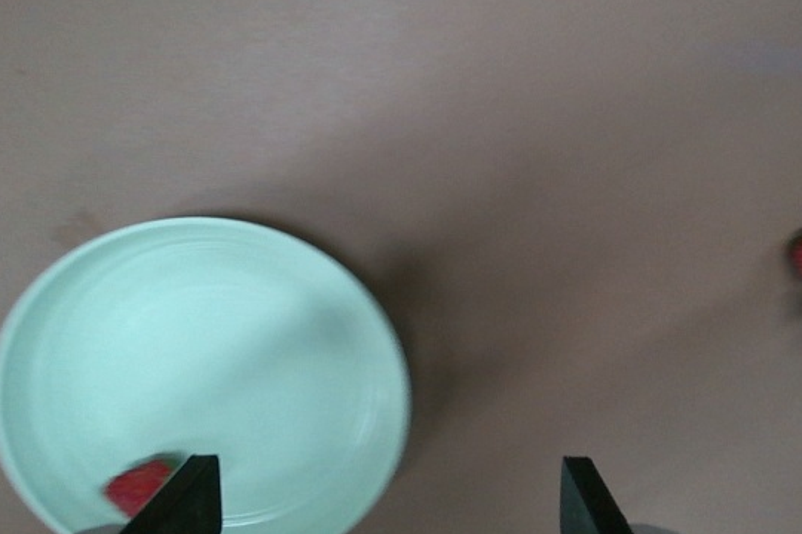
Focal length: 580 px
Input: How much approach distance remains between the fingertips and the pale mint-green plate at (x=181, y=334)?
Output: ~133 mm
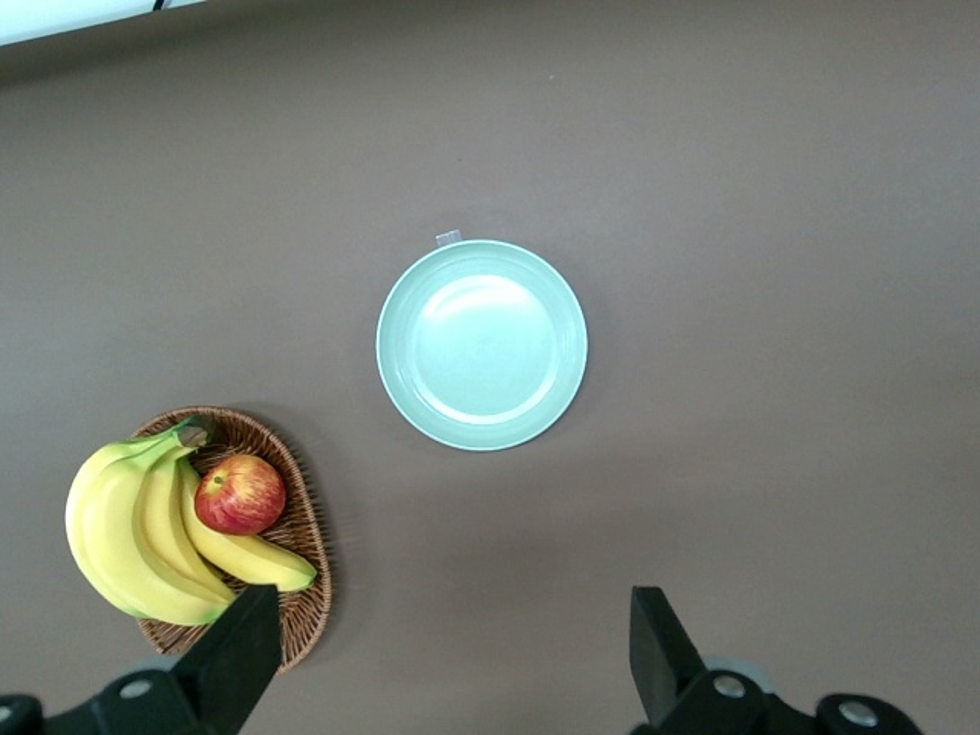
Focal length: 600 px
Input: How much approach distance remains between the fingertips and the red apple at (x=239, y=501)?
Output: ~359 mm
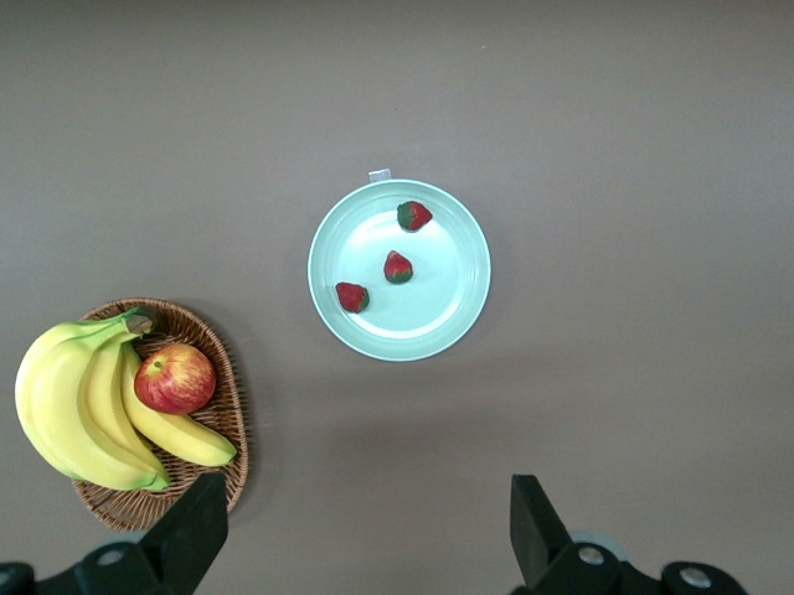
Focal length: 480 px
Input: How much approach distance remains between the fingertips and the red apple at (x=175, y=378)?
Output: ~320 mm
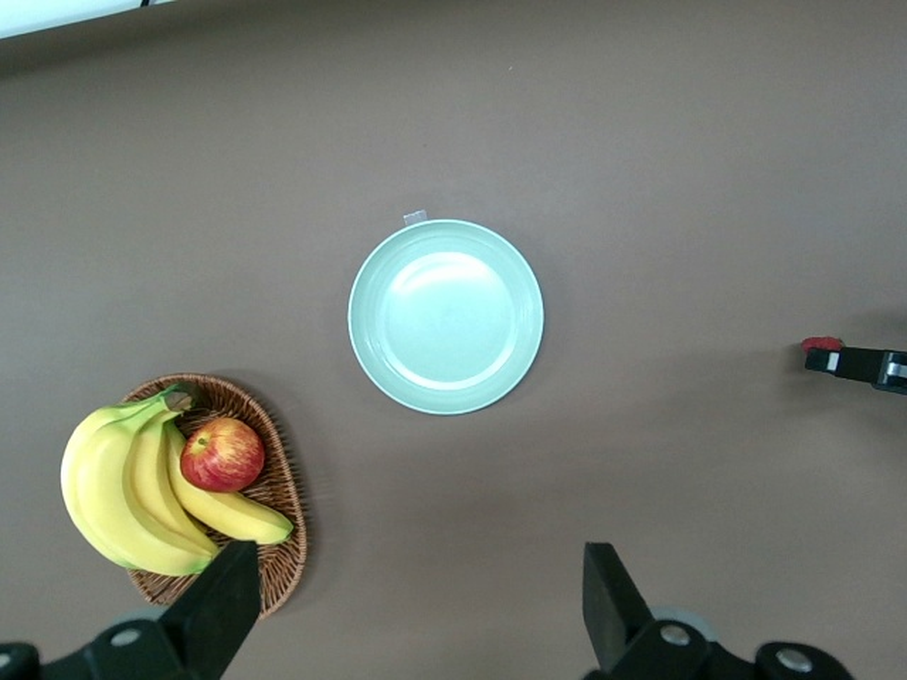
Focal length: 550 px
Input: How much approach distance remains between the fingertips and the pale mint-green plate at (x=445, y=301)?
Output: ~416 mm
